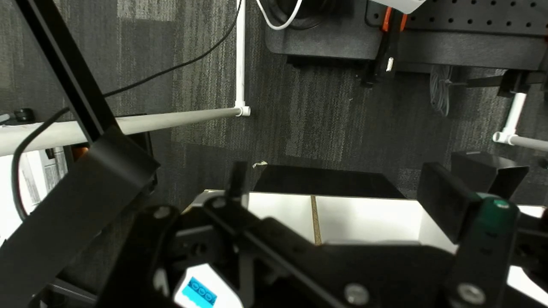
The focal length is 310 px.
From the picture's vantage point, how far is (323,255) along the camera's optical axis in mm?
80

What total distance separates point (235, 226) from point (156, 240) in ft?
0.08

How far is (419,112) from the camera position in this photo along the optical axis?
1.29 meters

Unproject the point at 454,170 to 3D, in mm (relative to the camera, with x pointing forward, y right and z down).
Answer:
(1276, 727, 61)

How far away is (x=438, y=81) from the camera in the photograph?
882 millimetres

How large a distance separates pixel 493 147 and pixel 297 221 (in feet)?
3.11

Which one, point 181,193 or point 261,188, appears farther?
point 181,193

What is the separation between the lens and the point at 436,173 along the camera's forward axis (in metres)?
0.14

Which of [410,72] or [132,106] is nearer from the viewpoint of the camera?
[410,72]

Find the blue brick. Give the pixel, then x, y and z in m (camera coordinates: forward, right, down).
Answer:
(199,293), at (0.580, -0.140, 0.254)

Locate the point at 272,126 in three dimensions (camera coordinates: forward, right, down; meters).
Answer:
(1.361, -0.012, -0.128)

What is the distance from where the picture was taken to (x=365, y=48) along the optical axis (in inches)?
21.98

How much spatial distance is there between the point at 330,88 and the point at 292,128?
23.1 centimetres

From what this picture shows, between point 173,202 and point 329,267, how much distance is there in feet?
4.94

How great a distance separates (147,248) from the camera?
8.9 cm

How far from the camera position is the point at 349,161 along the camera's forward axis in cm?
135.5

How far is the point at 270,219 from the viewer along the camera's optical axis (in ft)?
0.32
